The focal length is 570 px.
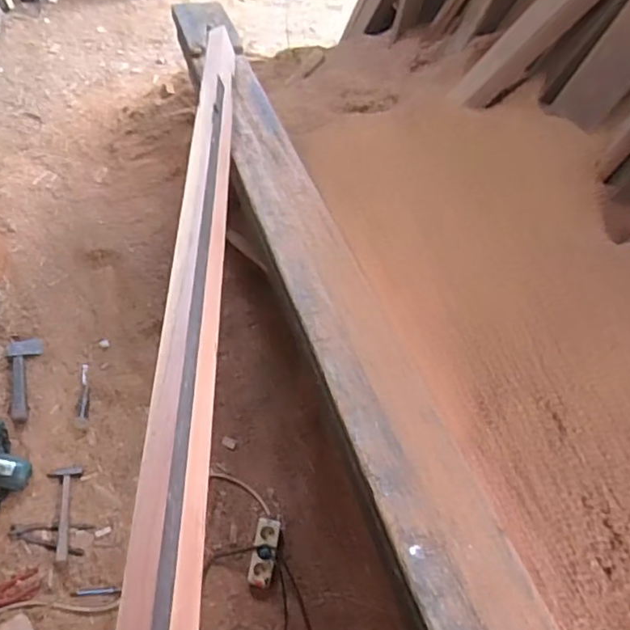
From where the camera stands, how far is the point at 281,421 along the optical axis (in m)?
1.688

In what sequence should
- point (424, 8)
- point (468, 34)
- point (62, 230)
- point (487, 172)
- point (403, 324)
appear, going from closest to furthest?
point (403, 324)
point (487, 172)
point (468, 34)
point (424, 8)
point (62, 230)

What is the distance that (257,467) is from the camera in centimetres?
161.9

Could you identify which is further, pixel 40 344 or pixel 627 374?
pixel 40 344

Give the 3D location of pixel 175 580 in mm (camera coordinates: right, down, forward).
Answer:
(-169, 314, 657)

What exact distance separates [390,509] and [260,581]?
62.9 centimetres

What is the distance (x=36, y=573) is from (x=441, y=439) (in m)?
1.045

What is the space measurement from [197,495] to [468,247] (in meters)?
0.864

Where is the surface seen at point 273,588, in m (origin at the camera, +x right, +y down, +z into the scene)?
(-0.112, 0.666, 1.381)

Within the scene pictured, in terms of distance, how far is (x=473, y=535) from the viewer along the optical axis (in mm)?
917

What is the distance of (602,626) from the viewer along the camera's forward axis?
1.068 m

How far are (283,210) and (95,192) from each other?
137.6 cm

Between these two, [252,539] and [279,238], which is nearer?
[279,238]

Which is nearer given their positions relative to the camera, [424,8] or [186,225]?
[186,225]

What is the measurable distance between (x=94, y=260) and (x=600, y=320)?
5.559 ft

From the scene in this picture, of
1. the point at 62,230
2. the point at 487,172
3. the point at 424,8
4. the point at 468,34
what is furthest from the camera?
the point at 62,230

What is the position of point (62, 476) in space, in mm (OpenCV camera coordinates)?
(-711, 451, 1508)

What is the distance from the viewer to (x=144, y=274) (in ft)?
6.821

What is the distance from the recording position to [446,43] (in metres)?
1.896

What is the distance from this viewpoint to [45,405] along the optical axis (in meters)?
1.652

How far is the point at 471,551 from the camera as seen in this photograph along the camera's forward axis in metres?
0.903

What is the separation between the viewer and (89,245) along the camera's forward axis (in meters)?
2.131
